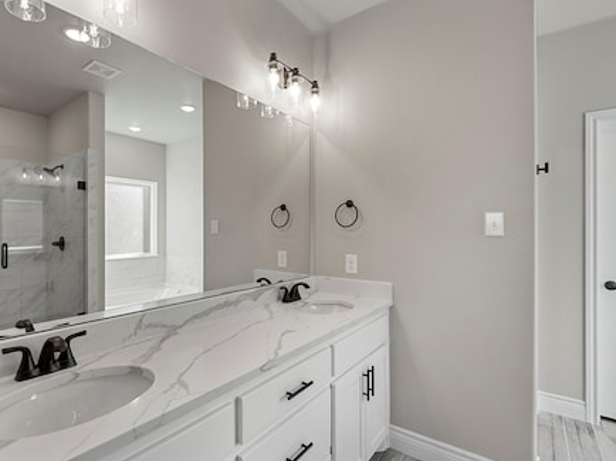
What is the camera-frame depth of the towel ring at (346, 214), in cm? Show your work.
Opposite edges: (347, 199), (347, 229)
Physical size across the line of sight ≈ 18.9 cm
Size in pixels = 229 - 199 = 30 px
Focal length ≈ 360 px
Distance = focal length · physical size / size in pixels = 360 · 18.9 / 30 = 226.8 cm
